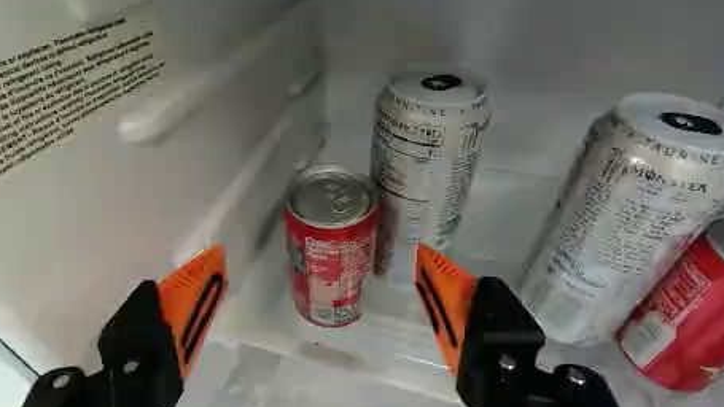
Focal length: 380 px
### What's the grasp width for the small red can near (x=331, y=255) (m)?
About 0.053 m.

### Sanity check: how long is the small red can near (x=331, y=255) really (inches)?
About 4.4 in.

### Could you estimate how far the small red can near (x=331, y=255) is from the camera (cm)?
About 22.0 cm.

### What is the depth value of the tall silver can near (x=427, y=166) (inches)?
About 8.5 in.

